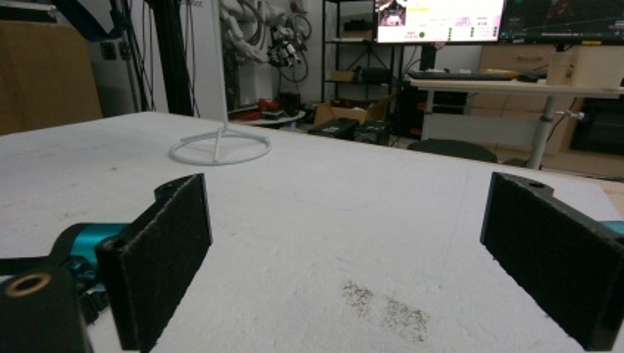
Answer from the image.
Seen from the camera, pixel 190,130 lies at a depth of 56 centimeters.
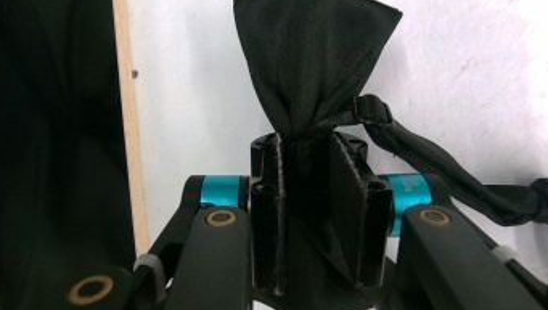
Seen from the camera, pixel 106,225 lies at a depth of 29 centimeters.
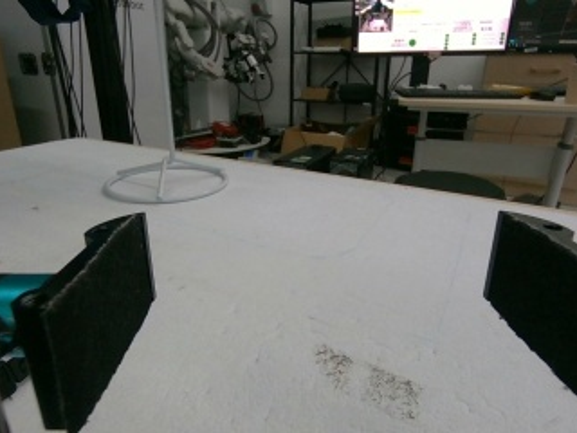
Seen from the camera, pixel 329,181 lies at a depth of 46 centimeters.
